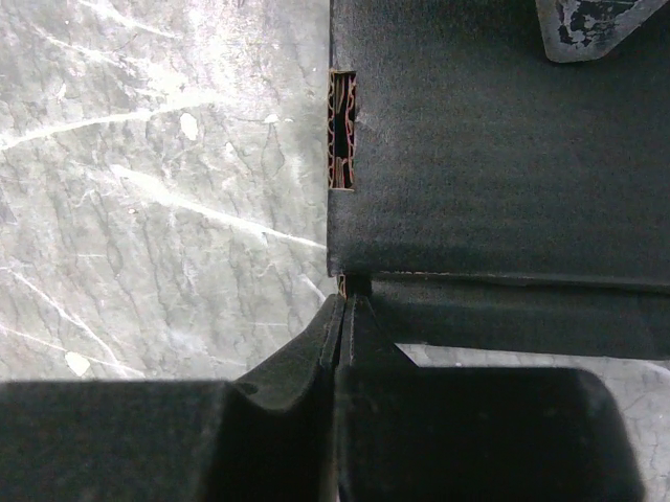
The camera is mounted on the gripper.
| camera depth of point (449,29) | 11.6 cm |
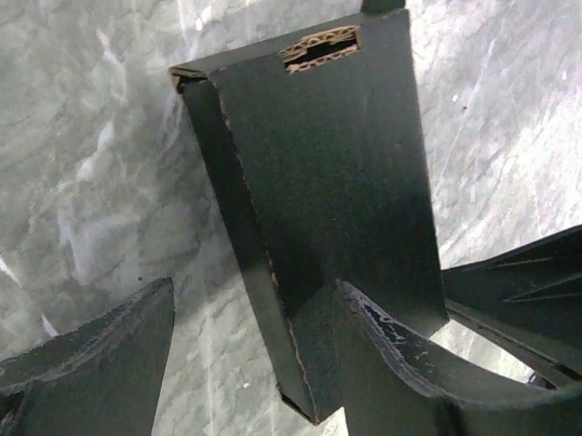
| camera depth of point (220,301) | 16.6 cm |
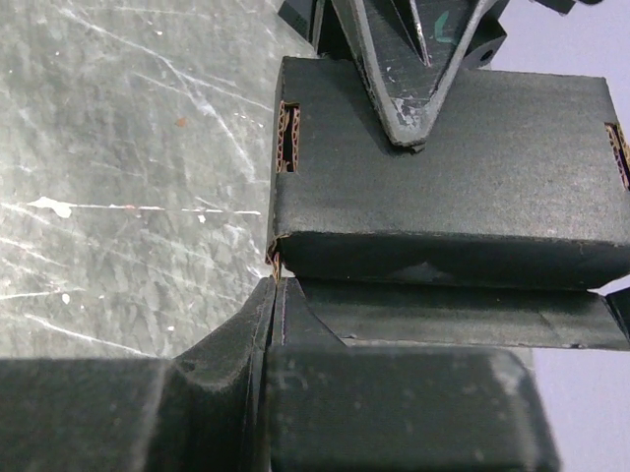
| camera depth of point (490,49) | 23.1 cm |
